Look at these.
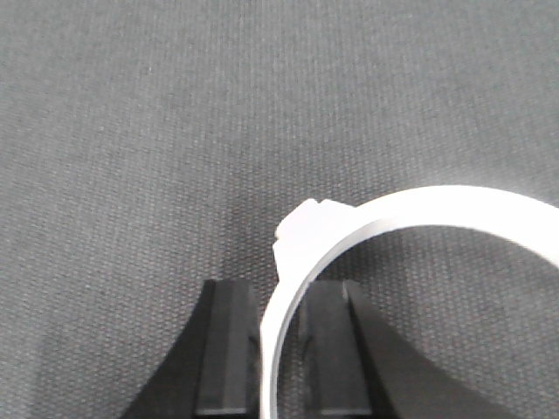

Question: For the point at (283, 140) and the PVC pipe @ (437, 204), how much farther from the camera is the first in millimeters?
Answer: 33 millimetres.

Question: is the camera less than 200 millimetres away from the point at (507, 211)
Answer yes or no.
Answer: Yes.

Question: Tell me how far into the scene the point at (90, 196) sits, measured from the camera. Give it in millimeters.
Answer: 161 millimetres.

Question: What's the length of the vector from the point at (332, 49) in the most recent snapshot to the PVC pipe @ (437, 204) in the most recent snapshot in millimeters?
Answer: 84 millimetres.

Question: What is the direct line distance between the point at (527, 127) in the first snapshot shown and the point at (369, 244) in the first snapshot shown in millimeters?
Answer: 75 millimetres.

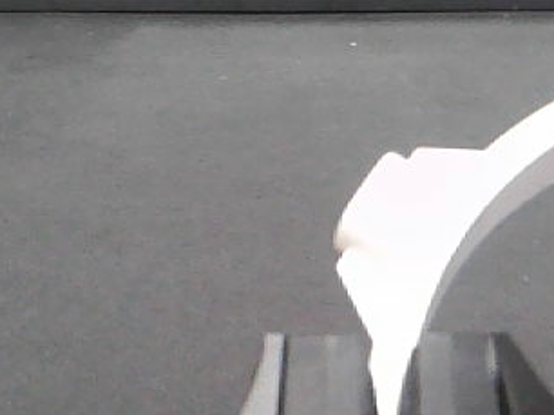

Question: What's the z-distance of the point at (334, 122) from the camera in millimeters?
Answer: 858 millimetres.

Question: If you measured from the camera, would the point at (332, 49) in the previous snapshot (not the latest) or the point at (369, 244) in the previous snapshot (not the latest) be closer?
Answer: The point at (369, 244) in the previous snapshot (not the latest).

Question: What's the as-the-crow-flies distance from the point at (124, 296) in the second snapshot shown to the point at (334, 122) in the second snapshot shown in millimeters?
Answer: 309 millimetres.

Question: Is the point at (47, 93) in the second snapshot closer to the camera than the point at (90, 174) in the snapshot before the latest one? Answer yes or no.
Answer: No.

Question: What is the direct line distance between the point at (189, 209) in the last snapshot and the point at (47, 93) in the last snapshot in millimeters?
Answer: 306 millimetres.

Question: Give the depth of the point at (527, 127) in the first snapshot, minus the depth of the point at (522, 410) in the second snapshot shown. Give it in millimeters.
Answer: 65 millimetres.

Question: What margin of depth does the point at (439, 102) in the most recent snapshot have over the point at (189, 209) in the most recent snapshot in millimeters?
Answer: 148 millimetres.

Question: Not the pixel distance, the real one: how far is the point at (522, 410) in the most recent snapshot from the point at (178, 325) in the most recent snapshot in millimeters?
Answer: 513 millimetres.

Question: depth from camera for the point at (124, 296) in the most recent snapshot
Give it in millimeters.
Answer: 631 millimetres.

